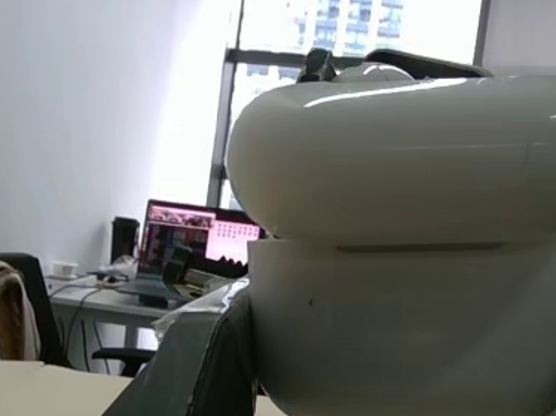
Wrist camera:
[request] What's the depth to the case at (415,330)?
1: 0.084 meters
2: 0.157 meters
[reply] 1
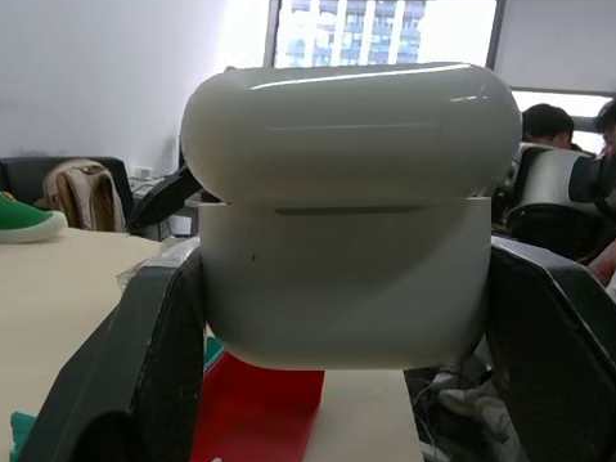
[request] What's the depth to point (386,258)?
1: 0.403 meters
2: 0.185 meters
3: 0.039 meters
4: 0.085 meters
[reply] 4
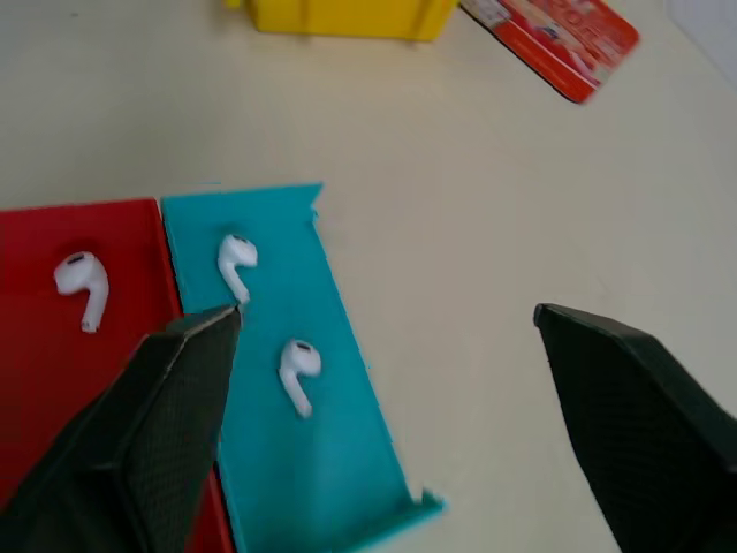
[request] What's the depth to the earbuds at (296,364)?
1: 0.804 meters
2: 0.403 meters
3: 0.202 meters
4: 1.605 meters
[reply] 3
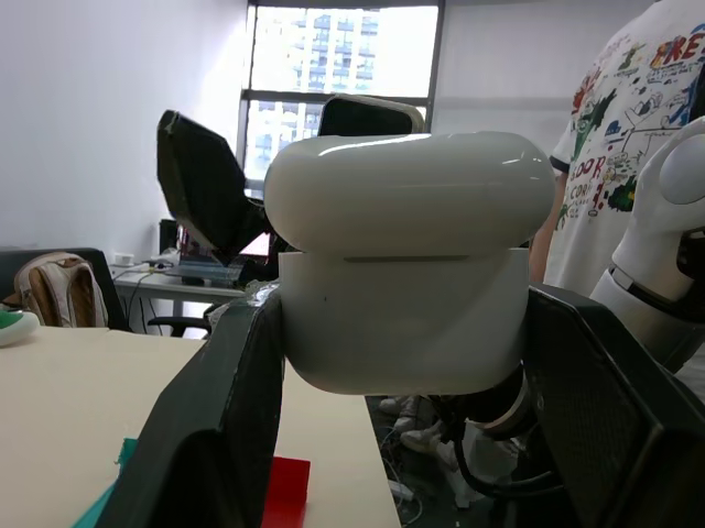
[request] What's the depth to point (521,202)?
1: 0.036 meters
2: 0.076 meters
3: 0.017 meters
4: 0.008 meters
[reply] 2
